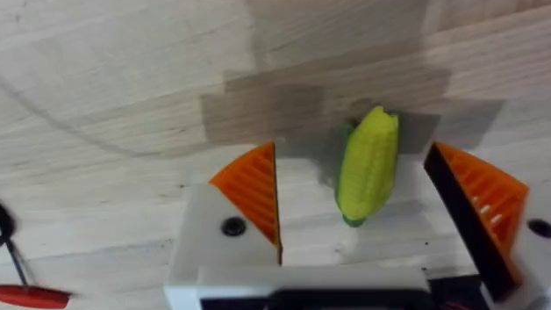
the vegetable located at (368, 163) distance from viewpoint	18.6 centimeters
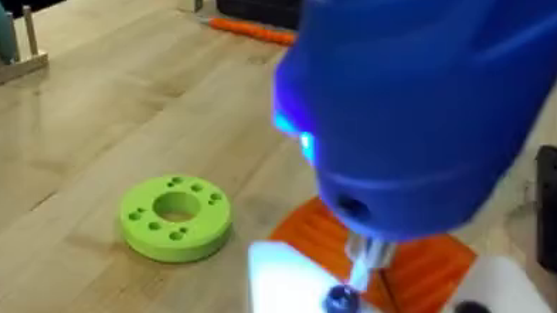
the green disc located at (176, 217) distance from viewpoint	41.5 centimeters
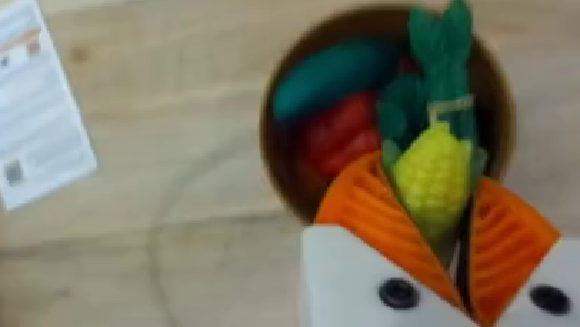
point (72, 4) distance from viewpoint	49.0 centimeters
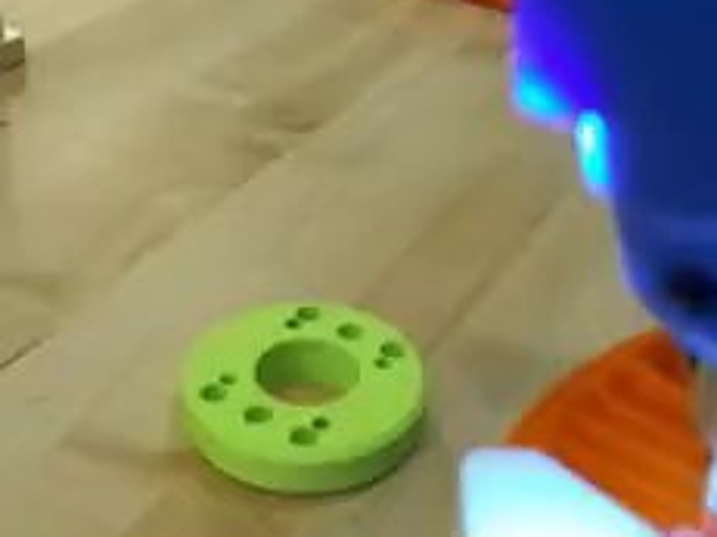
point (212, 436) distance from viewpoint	38.2 centimeters
